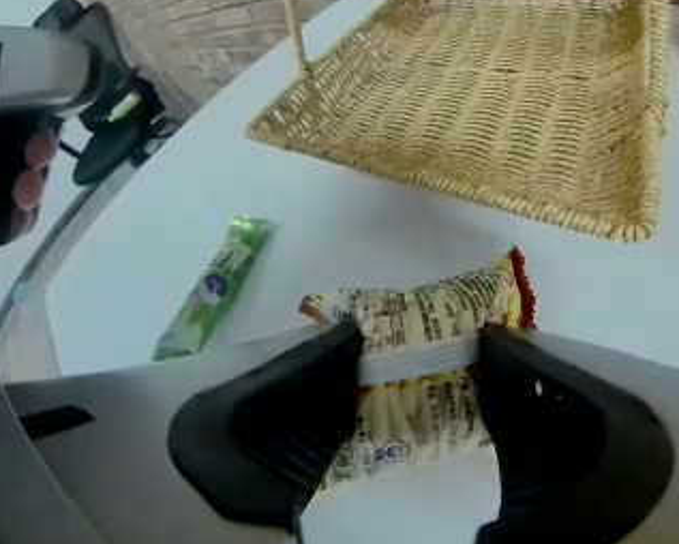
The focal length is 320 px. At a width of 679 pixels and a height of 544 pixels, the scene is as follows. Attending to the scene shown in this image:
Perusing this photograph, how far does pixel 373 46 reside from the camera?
0.719 ft

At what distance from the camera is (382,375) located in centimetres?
11.5

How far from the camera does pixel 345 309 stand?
0.392 feet

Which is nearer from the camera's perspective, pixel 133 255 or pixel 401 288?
pixel 401 288

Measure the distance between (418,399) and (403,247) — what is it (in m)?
0.086

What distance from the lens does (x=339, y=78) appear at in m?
0.213

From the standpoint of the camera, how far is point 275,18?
0.576 m

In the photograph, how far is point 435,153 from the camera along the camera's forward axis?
0.167 metres

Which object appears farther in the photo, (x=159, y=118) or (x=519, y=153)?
(x=159, y=118)

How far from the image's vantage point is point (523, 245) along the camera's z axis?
0.148 m

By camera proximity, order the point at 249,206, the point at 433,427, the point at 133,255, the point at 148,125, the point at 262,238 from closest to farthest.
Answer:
the point at 433,427, the point at 262,238, the point at 249,206, the point at 133,255, the point at 148,125

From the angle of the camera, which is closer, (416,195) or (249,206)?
(416,195)

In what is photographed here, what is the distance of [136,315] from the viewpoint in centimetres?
24.9

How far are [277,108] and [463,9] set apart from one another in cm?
20.2

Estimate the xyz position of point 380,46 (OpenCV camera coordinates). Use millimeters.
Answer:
(27, -183, 222)

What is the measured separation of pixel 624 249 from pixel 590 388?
10.7cm

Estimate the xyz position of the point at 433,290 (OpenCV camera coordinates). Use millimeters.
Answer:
(33, 7, 115)

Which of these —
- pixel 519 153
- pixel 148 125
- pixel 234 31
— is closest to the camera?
pixel 519 153

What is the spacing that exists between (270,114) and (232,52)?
87.5 cm

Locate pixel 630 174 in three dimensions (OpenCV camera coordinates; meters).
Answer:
(0.113, -0.031, 0.091)

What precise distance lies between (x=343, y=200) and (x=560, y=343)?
0.157 metres

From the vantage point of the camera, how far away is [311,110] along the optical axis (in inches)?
8.18

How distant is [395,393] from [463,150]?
12.6 centimetres
